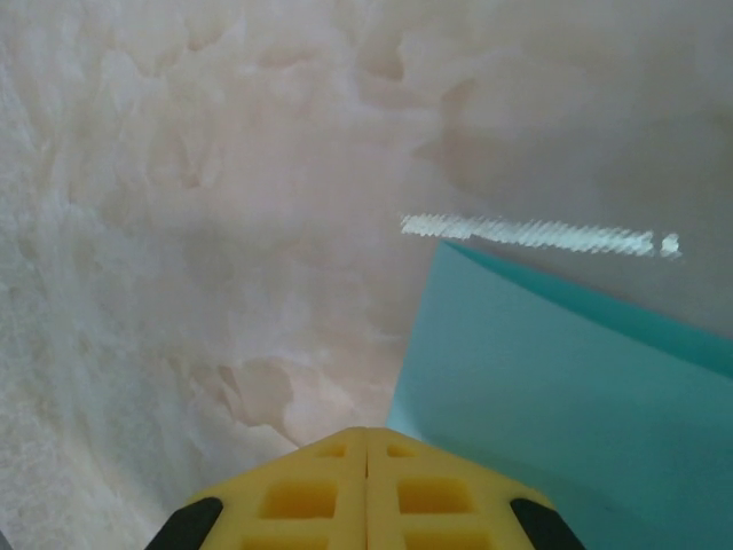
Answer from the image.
What's the depth of the spot at [118, 354] in this frame (cm)?

Depth: 21.7 centimetres.

camera to the spot at [48, 462] distance pls
In cm, please.

31.4 centimetres.

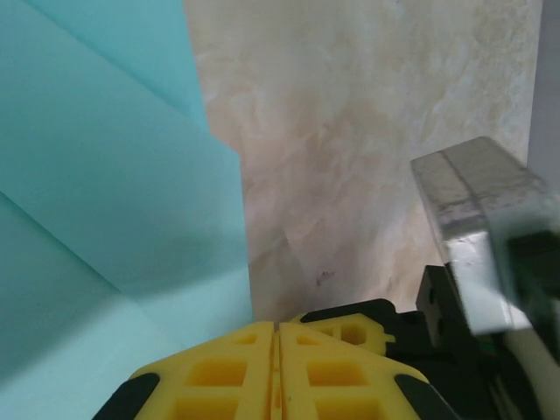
What's the depth of the spot at [136, 98] in this frame (cm)?

Depth: 9.7 centimetres.

camera to the spot at [306, 354] distance pls
In cm, please.

7.1 centimetres.

